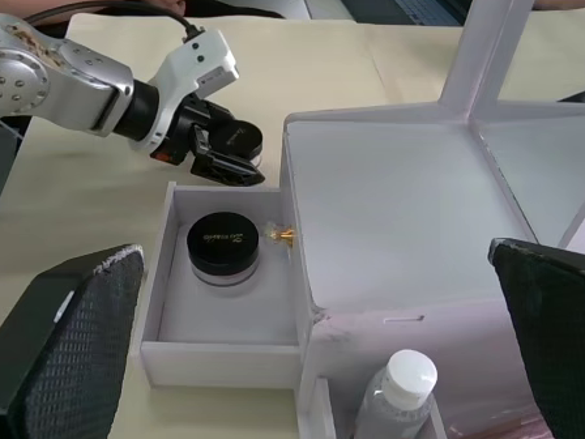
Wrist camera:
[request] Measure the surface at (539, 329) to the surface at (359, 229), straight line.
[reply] It comes to 8 inches.
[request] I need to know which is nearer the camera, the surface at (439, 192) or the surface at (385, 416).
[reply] The surface at (385, 416) is closer to the camera.
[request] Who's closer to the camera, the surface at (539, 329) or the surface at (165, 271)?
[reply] Pretty sure it's the surface at (539, 329).
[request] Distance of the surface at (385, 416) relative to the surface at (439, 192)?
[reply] That's roughly 5 inches.
